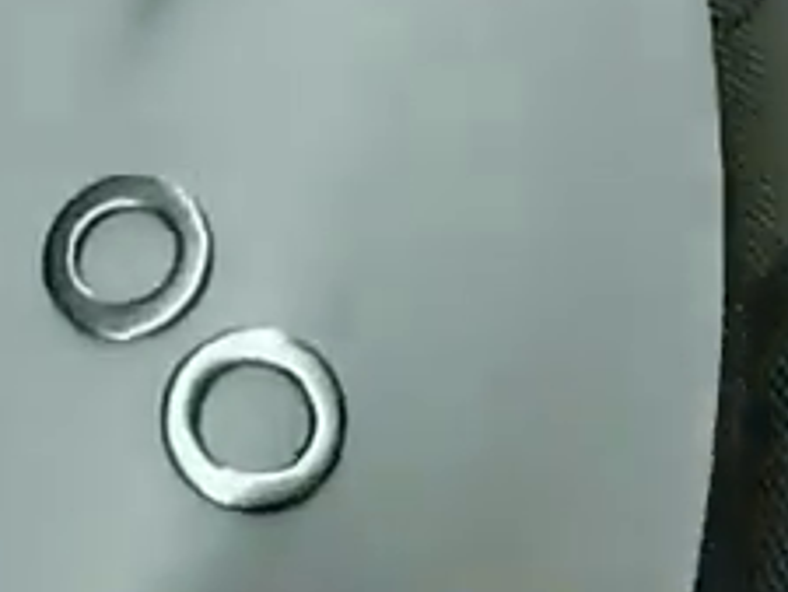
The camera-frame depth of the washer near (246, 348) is 14.9 centimetres.
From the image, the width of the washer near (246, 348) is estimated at 3.6 centimetres.
